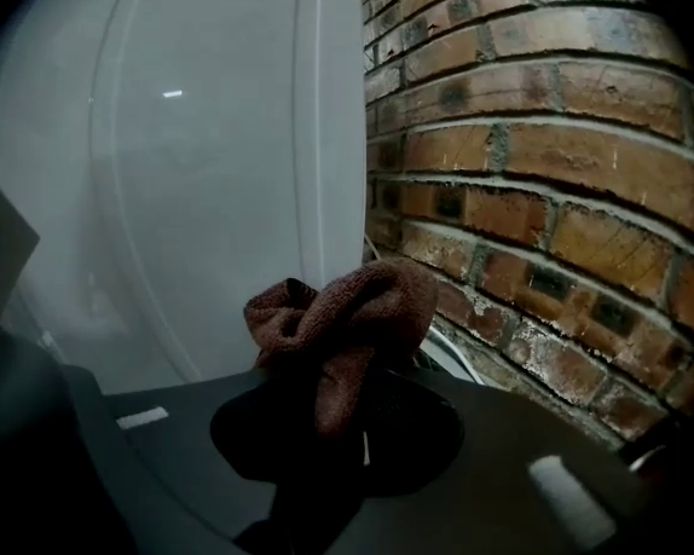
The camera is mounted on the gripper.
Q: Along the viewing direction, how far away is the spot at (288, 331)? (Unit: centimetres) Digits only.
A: 8.9
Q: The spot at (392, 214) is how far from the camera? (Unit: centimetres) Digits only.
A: 26.7
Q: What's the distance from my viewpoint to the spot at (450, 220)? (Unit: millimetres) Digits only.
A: 191
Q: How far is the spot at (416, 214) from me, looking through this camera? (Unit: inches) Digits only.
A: 9.0
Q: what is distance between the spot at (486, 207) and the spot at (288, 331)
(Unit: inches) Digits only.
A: 8.1
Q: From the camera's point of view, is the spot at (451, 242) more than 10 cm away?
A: yes
